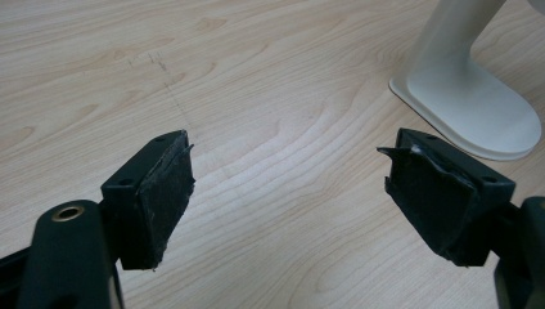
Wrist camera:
Tell me which of pixel (117, 79) and pixel (372, 171) is more distant from the lens.
Answer: pixel (117, 79)
Tell me which of pixel (400, 186) and pixel (490, 65) is more distant from the lens.
Answer: pixel (490, 65)
Tell me which of pixel (522, 124) and pixel (39, 22) is more distant from the lens.
Answer: pixel (39, 22)
In this picture, how far from the camera is pixel (386, 296)? No need to be exact. Say it as you would aloud.
Answer: eighteen centimetres
what is distance between pixel (386, 296) and pixel (372, 171)
No need to be exact. Say it as you would aloud.
Answer: nine centimetres
Using depth, how far is pixel (400, 186) from pixel (490, 65)? No need to be exact. Say it as you would aloud.
Answer: thirty-two centimetres
